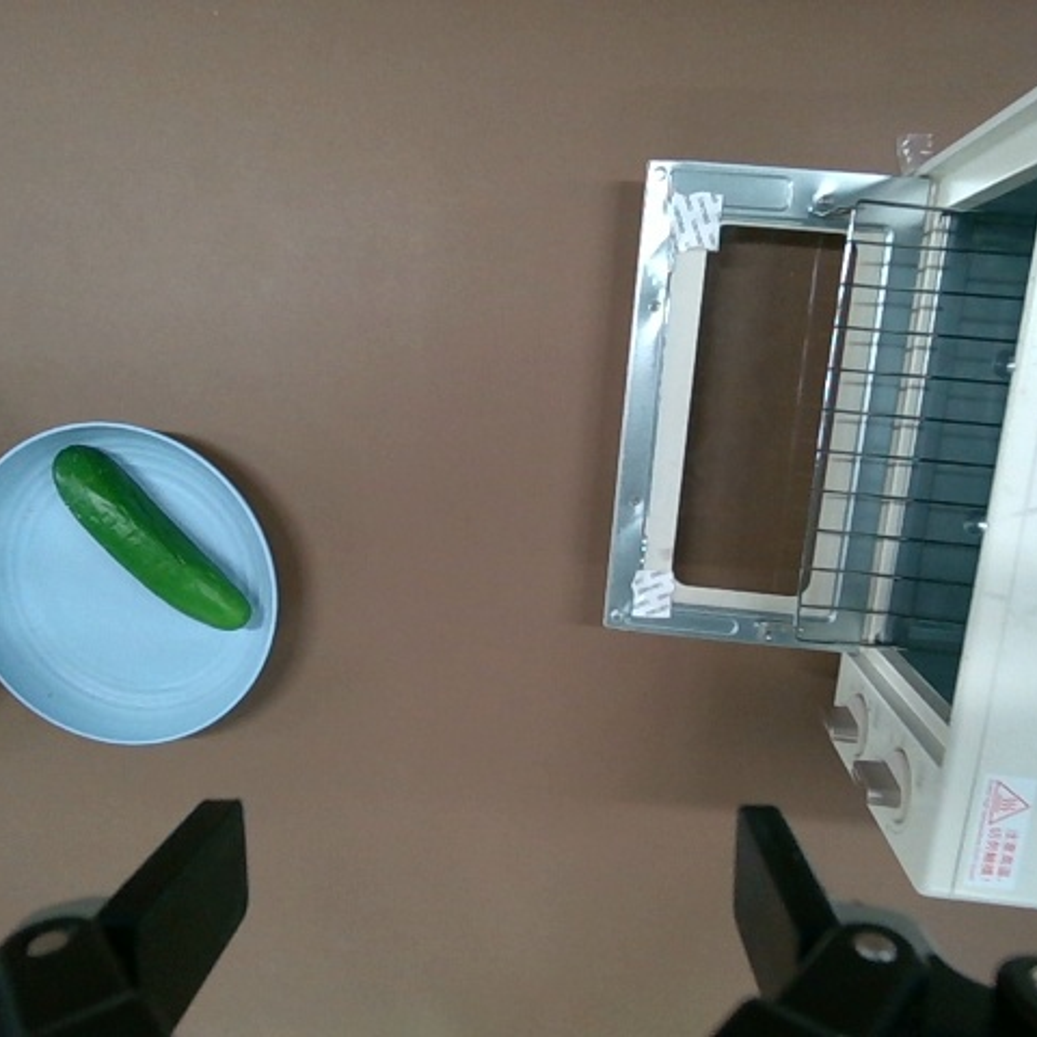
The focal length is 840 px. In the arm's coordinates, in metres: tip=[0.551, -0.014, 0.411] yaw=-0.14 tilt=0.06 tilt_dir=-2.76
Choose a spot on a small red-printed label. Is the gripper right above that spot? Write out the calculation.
Small red-printed label: at (1007, 798)
Spot straight below the gripper: (579, 501)
Gap right in the image ≈ 0.194 m
Gap up in the image ≈ -0.105 m
Image right, in the arm's axes = (cos(yaw), sin(yaw)) = (cos(-0.14), sin(-0.14)) = (0.990, -0.140)
Image up, in the arm's axes = (-sin(yaw), cos(yaw)) = (0.140, 0.990)
Move = gap right · image right + gap up · image up = 0.194 · (0.990, -0.140) + (-0.105) · (0.140, 0.990) = (0.177, -0.131) m
Target = tip + move = (0.551, -0.014) + (0.177, -0.131) = (0.728, -0.145) m
Distance to move = √(0.177² + (-0.131)²) = 0.220 m
Lined up (within 0.02 m)? 0.220 ≥ 0.02, so no
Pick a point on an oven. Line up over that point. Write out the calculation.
Oven: at (930, 431)
Spot straight below the gripper: (579, 501)
Gap right in the image ≈ 0.208 m
Gap up in the image ≈ 0.048 m
Image right, in the arm's axes = (cos(yaw), sin(yaw)) = (cos(-0.14), sin(-0.14)) = (0.990, -0.140)
Image up, in the arm's axes = (-sin(yaw), cos(yaw)) = (0.140, 0.990)
Move = gap right · image right + gap up · image up = 0.208 · (0.990, -0.140) + 0.048 · (0.140, 0.990) = (0.213, 0.018) m
Target = tip + move = (0.551, -0.014) + (0.213, 0.018) = (0.764, 0.004) m
Distance to move = √(0.213² + 0.018²) = 0.214 m
Lined up to begin with (within 0.02 m)? 0.214 ≥ 0.02, so no
